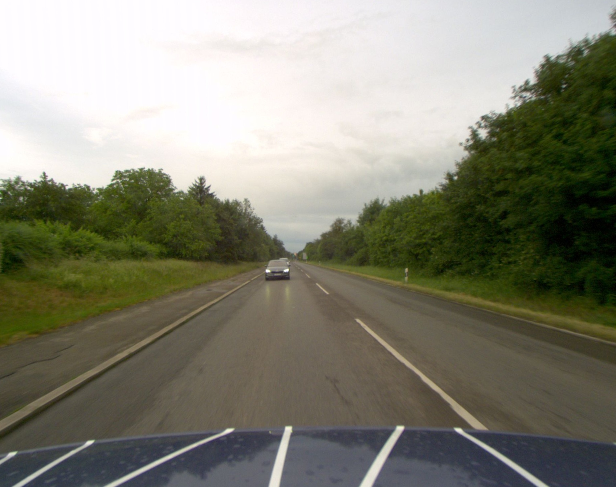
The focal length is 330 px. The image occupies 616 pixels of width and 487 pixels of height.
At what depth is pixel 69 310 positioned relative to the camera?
9.84 m

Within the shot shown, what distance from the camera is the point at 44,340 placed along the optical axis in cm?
608

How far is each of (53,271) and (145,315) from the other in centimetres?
674

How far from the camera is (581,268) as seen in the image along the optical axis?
1169cm

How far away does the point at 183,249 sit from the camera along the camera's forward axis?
30037mm

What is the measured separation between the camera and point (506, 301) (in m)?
13.5

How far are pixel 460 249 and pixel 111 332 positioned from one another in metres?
17.7

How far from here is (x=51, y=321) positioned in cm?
841

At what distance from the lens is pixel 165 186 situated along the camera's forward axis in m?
46.5

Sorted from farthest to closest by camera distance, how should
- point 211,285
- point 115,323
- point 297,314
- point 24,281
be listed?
point 211,285 > point 24,281 > point 297,314 > point 115,323

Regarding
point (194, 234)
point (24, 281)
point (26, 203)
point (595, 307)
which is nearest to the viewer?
point (595, 307)

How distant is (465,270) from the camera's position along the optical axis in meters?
19.0

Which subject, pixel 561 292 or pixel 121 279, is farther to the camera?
pixel 121 279

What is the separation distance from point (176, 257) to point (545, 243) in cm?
2770

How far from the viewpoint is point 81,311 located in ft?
33.0

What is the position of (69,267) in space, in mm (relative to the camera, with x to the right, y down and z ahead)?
(-9900, 977, 13051)

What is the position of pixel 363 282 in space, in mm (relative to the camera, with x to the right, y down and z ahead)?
(3802, 2782, 23421)

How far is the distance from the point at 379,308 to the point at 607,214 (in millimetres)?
7080

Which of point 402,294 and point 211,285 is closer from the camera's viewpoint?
point 402,294

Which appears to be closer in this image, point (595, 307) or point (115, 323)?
point (115, 323)

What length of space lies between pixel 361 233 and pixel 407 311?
41.9 m

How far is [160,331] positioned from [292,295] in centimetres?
766

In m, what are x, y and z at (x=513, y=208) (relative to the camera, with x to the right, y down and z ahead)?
(7.46, -1.25, 12.64)
